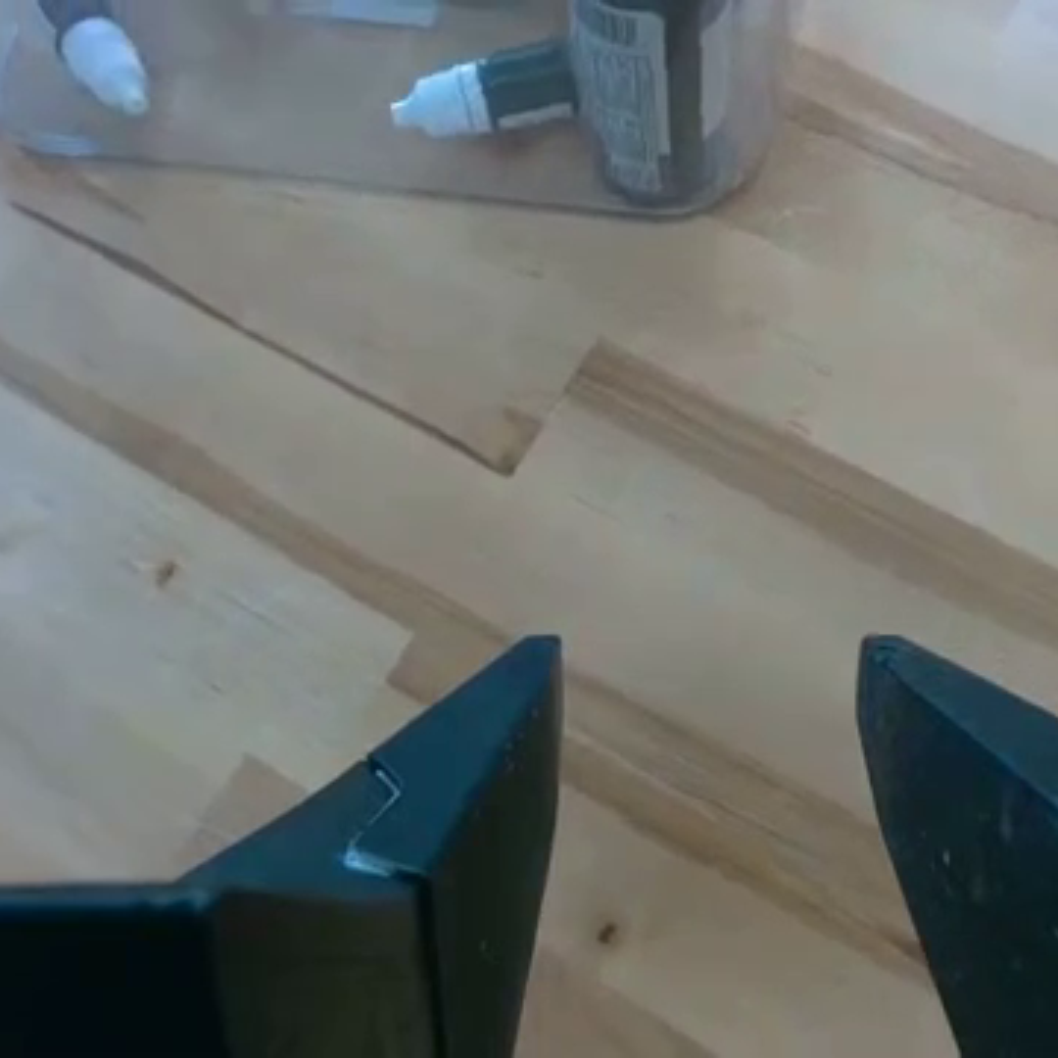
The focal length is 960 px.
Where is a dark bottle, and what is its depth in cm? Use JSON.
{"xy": [659, 83], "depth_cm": 20.8}
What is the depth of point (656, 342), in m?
0.25
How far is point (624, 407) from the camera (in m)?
0.24
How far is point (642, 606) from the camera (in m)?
0.23
